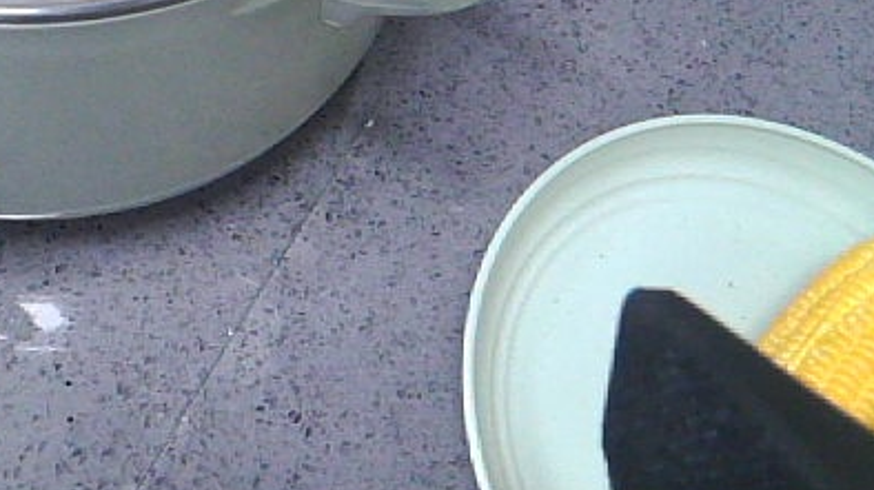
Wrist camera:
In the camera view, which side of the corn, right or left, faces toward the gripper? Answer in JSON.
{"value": "left"}

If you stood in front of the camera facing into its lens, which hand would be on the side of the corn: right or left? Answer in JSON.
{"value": "left"}

